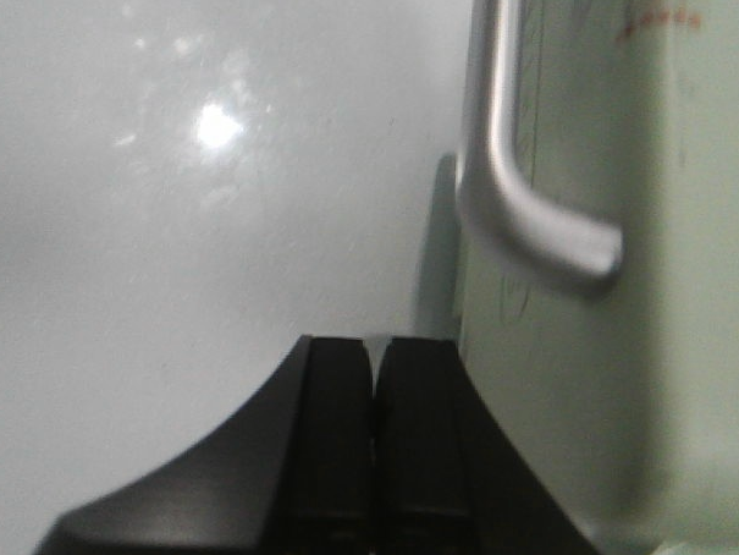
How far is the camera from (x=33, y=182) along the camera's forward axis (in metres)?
0.331

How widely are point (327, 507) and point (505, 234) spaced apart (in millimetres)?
85

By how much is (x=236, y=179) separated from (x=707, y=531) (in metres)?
0.302

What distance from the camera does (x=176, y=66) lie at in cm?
37.1

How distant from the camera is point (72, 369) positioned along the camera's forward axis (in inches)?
12.40

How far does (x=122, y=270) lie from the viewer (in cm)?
33.4

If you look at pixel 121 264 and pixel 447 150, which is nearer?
pixel 121 264

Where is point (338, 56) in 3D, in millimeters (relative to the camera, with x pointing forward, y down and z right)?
(406, -151, -21)

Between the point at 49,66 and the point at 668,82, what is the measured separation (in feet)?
1.109

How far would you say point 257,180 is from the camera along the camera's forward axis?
0.369m

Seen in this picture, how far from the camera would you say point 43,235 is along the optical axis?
32.6cm

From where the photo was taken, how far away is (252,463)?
0.255 feet

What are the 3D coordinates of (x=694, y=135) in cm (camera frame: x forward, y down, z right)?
(14.0, -3.3, 7.6)

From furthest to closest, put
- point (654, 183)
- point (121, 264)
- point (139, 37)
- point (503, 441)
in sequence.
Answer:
point (139, 37), point (121, 264), point (654, 183), point (503, 441)

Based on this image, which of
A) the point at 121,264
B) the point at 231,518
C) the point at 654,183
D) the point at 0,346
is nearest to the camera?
the point at 231,518

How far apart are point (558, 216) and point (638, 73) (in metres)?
0.042

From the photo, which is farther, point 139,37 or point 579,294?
point 139,37

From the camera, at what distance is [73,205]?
334 mm

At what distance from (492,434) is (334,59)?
0.361 metres

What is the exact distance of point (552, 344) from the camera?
17.8 centimetres

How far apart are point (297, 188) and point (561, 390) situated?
24.4 centimetres

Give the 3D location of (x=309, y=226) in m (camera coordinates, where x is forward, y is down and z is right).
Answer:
(0.371, -0.031, -0.037)
